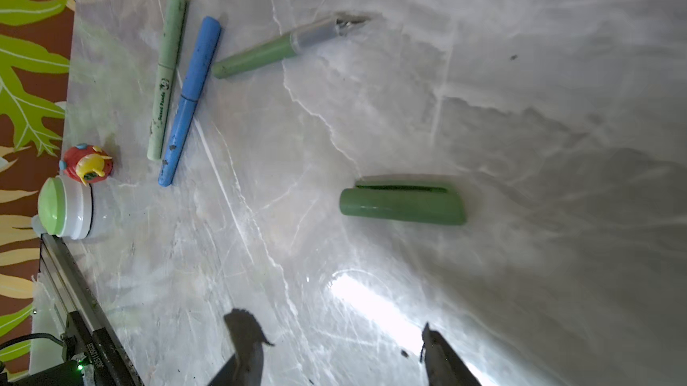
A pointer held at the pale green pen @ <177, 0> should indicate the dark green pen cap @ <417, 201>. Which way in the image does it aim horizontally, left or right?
right
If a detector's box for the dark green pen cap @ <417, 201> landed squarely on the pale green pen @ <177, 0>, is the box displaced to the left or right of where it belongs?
left
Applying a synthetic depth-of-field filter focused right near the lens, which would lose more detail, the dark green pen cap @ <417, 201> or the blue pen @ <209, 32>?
the blue pen
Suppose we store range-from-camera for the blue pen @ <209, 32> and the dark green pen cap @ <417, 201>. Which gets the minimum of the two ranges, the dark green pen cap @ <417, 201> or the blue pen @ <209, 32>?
the dark green pen cap
